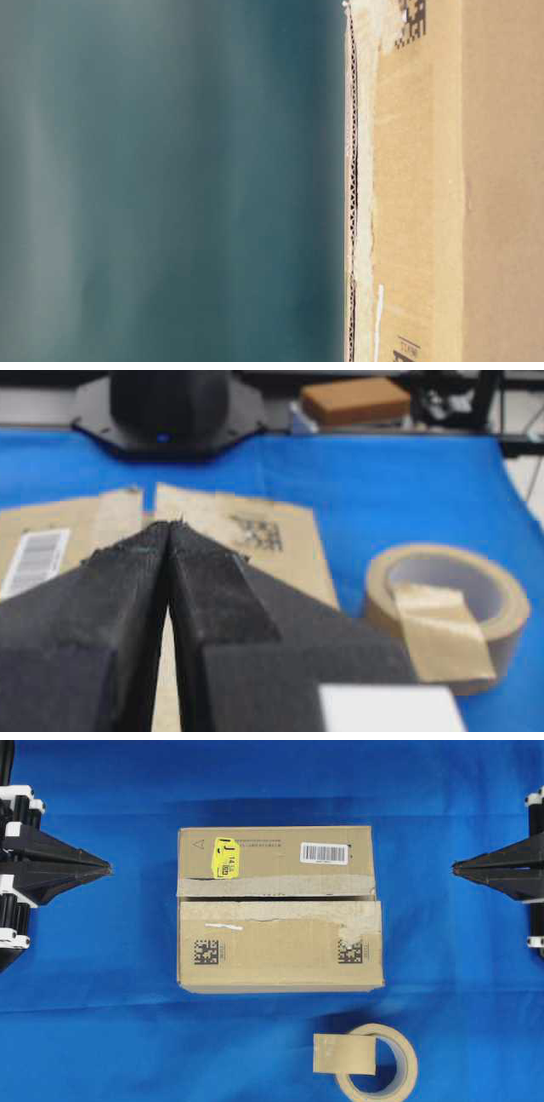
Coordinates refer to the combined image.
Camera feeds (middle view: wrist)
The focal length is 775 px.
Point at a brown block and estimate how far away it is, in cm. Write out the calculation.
Location: (352, 399)
Edge pixels: (303, 407), (410, 397)
Size in the image = √((410 - 303)² + (407 - 397)²) = 107 px
Physical size ≈ 11.5 cm
Distance from the camera = focal length × physical size / size in the image = 775 × 11.5 / 107 = 83.3 cm
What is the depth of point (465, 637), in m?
0.472
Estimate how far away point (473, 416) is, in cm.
82.9
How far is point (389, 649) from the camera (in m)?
0.074
